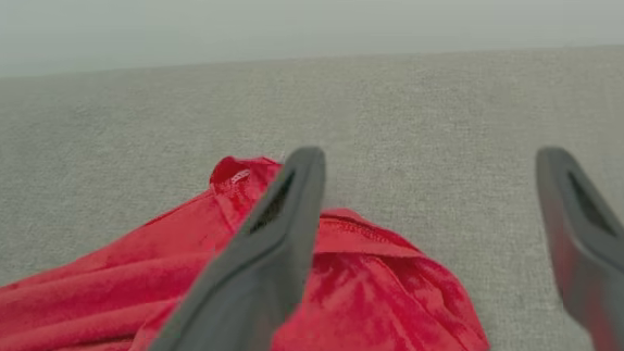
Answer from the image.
Relative to the camera, is the spot at pixel [573, 116] nearer than the spot at pixel [438, 230]?
(A) No (B) Yes
A
depth of the spot at pixel [184, 190]
(A) 33.4 inches (B) 22.6 inches (C) 15.3 inches
C
Distance of the spot at pixel [479, 337] from camera < 4 inches?
(A) Yes (B) No
B
Camera distance of the spot at pixel [215, 221]?
(A) 7.1 inches (B) 13.2 inches
B
Quick one: depth of the spot at pixel [100, 84]?
(A) 103.3 inches (B) 62.0 inches (C) 22.3 inches (D) 37.2 inches
C
How far is the spot at pixel [215, 221] away from the spot at pixel [573, 116]?
(A) 4.9 inches (B) 10.0 inches
B
